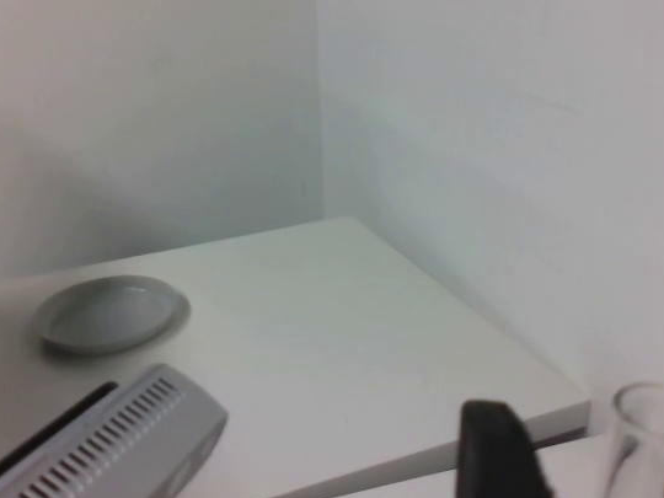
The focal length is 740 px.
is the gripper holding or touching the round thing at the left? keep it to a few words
no, not touching it
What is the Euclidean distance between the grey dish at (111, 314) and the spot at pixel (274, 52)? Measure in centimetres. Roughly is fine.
Approximately 45 cm.
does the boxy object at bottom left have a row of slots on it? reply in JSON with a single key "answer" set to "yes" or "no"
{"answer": "yes"}
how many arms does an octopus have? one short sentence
An octopus has eight arms.
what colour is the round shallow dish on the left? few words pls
grey
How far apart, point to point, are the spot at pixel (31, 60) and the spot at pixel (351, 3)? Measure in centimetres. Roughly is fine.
Approximately 43 cm.
